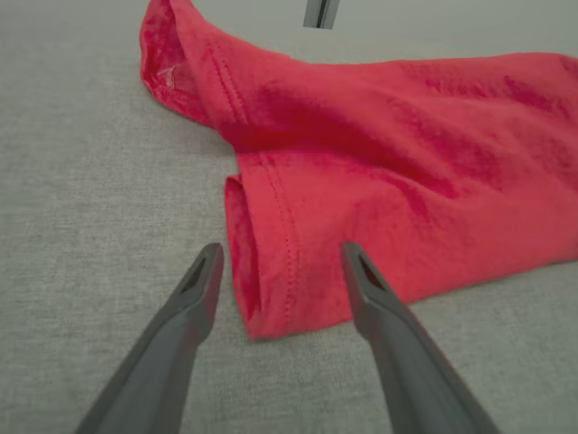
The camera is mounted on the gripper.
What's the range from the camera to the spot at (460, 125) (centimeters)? 18.2 cm
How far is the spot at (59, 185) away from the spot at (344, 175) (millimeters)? 141 mm
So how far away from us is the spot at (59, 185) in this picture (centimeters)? 13.9 cm
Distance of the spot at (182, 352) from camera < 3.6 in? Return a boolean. true
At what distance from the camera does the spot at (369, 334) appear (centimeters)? 7.9 cm
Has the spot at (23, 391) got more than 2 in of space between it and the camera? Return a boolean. true
